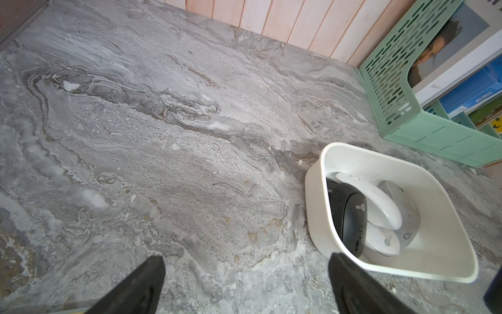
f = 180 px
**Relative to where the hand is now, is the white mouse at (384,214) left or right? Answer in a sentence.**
The lateral correction needed for the white mouse at (384,214) is to the right.

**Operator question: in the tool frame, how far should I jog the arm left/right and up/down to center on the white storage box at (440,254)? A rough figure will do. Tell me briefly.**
Move 12in right and 7in down.

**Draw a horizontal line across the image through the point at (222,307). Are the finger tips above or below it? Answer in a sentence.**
In the image, the finger tips are above the point at (222,307).

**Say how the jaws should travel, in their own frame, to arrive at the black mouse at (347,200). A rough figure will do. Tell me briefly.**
It's 5in right, 2in down and 5in forward in the gripper's frame.

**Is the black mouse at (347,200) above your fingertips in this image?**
Yes.

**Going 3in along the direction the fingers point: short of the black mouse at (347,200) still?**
yes

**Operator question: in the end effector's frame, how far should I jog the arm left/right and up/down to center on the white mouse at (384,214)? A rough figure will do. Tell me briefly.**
Go 8in right and 3in down.

